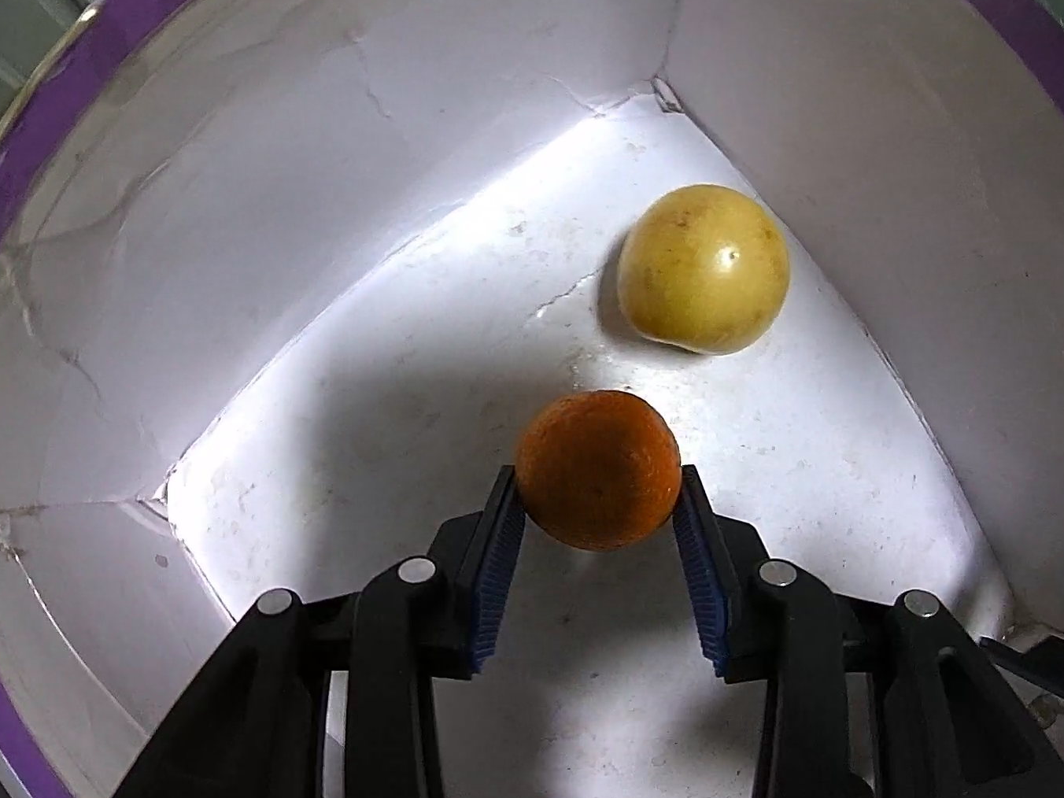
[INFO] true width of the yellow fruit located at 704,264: 41 millimetres
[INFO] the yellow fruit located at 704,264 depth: 102 millimetres
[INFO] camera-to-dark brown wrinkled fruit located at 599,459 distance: 94 millimetres
